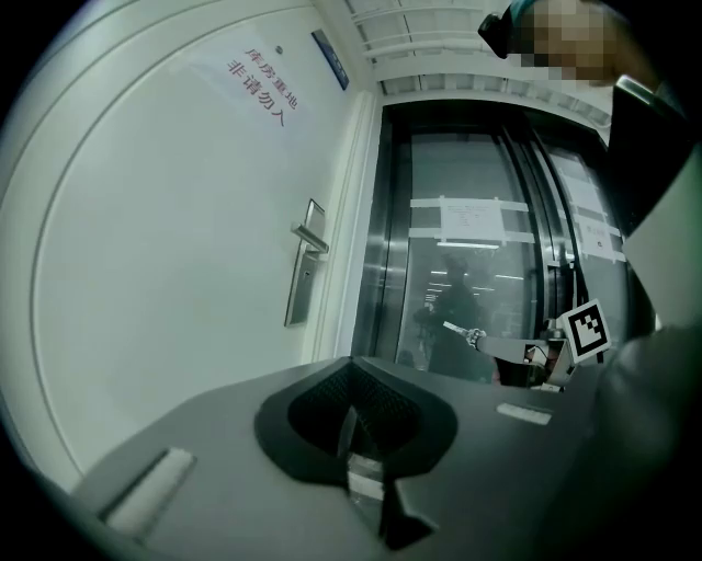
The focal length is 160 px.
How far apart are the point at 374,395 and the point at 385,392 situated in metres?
0.010

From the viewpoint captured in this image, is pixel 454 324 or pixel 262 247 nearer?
pixel 262 247

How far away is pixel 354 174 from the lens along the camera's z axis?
21.25 inches

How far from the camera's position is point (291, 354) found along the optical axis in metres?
0.390

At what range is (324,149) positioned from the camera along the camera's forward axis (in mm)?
421

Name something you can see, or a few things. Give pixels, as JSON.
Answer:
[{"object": "thin silver key", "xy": [455, 328]}]

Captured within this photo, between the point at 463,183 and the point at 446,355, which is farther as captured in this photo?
the point at 463,183

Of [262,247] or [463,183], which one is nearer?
[262,247]

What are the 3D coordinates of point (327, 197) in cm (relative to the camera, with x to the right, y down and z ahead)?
(-6.6, -24.8, 47.4)

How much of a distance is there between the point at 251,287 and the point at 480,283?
34.25 inches

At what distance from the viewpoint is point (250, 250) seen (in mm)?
270

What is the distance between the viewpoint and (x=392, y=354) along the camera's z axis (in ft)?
2.437

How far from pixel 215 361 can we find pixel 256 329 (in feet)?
0.317

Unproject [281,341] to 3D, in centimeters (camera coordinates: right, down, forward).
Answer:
(-15.8, 14.8, 35.7)

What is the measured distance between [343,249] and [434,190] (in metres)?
0.693

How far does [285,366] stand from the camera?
371mm

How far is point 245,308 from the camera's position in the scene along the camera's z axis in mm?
270

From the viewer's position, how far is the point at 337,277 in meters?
0.492
